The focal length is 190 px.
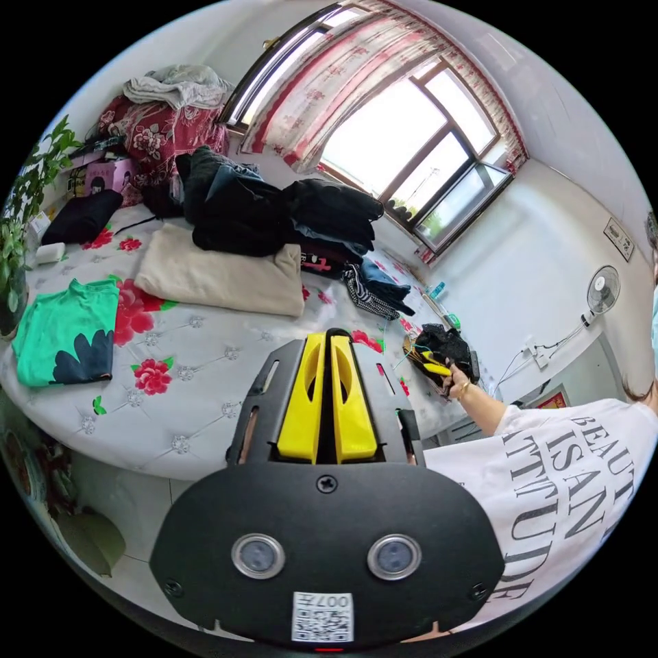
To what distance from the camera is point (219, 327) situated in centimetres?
48.0

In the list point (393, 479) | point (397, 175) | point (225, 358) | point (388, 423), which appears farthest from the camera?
point (397, 175)

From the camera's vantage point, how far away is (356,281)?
1.011 m

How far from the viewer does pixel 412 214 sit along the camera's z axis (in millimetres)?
2172

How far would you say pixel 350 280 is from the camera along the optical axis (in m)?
1.041

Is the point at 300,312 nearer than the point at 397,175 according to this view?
Yes

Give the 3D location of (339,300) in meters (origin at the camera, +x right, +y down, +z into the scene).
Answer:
(0.043, -0.167, 0.935)

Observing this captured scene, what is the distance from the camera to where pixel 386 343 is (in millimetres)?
954

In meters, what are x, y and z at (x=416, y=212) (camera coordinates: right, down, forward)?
(1.171, -1.666, 2.184)

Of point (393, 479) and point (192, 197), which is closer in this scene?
point (393, 479)

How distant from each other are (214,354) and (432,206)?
2976mm

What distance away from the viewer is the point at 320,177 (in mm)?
1413

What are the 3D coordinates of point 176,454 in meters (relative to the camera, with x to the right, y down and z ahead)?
(-0.295, 0.228, 0.253)

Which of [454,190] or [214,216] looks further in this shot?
[454,190]

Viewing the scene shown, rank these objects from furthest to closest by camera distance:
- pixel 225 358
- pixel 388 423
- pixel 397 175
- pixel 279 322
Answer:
1. pixel 397 175
2. pixel 279 322
3. pixel 225 358
4. pixel 388 423

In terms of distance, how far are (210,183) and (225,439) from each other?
88.7cm

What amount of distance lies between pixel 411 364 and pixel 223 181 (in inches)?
47.15

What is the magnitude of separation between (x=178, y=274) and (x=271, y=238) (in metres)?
0.390

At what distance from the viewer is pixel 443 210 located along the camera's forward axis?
7.010 ft

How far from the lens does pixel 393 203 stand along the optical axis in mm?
2074

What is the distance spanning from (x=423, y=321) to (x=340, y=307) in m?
0.931

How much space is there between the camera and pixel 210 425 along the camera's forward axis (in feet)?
1.080

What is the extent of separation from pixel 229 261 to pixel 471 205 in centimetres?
309.1
